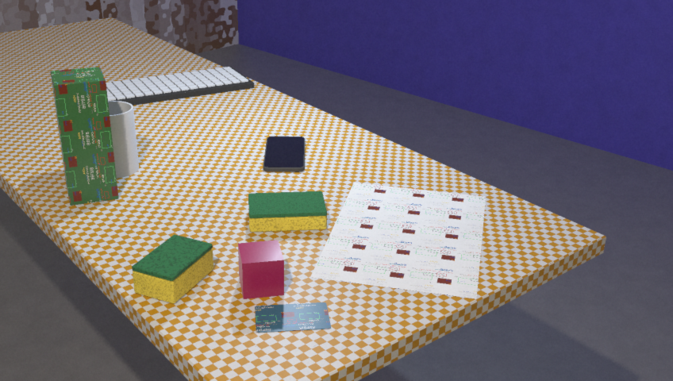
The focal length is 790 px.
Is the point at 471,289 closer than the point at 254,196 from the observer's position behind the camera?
Yes

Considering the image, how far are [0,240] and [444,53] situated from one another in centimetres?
211.9

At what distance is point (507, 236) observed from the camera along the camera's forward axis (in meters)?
1.112

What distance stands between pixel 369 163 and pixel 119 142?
0.411m

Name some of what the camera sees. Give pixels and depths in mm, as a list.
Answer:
- box [85, 134]: 1134 mm
- keyboard [178, 86]: 1642 mm

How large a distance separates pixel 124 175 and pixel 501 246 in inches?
23.90

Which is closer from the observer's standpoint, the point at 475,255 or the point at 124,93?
the point at 475,255

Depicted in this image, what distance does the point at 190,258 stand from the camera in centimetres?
96.4

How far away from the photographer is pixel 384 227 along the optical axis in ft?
3.701

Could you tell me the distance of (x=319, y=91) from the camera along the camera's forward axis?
388.4 cm

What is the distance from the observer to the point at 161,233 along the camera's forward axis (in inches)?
43.23

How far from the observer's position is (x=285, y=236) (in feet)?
3.606

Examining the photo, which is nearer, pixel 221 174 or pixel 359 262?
pixel 359 262

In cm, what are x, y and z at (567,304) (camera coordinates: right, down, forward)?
(65.2, 32.1, 221.3)

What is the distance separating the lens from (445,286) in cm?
98.9

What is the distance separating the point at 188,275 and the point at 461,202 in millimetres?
456

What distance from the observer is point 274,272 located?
3.105 feet

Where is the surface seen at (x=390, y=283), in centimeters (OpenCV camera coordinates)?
(6.9, 11.8, 99.2)
